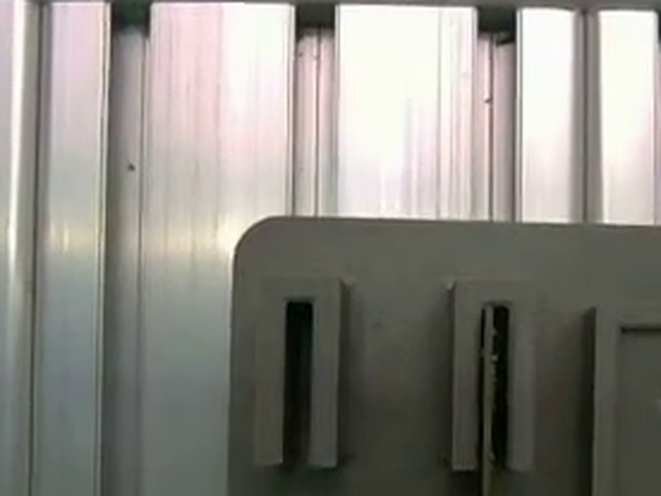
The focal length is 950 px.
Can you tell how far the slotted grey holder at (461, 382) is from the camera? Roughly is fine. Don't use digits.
Eighteen centimetres

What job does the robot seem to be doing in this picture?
It's not clear, but it may involve putting something thin into a slot or pulling it out.

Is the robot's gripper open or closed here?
No gripper is clearly visible

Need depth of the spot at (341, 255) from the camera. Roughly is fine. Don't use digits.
Twenty centimetres

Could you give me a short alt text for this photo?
Grey slotted panel against ridged metal

